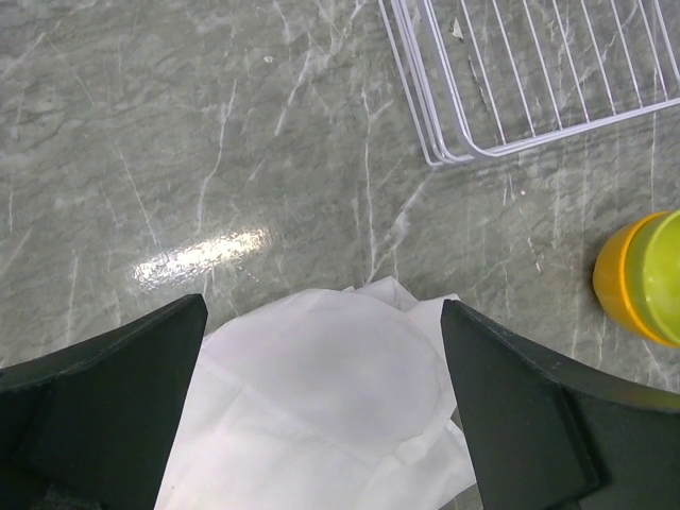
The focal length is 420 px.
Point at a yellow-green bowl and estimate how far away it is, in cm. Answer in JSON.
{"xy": [652, 259], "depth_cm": 34.4}
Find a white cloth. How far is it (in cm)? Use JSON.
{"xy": [320, 406], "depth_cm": 30.2}
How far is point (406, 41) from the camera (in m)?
0.349
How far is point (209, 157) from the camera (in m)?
0.342
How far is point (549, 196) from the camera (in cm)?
38.8
